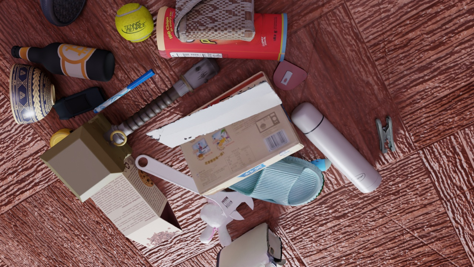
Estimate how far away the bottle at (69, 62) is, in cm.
63.8
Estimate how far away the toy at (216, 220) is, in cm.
75.6
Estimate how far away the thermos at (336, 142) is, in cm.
67.2
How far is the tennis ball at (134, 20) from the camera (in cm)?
60.2
